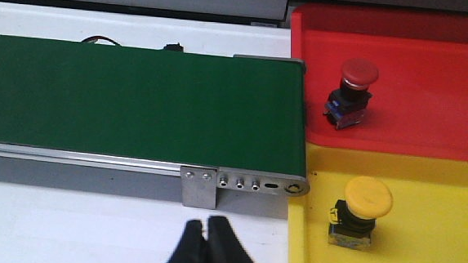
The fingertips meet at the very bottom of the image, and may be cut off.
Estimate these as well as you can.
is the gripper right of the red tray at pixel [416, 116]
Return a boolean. false
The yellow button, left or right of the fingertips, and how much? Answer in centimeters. 12.8 cm to the right
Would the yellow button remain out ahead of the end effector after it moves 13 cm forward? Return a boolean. true
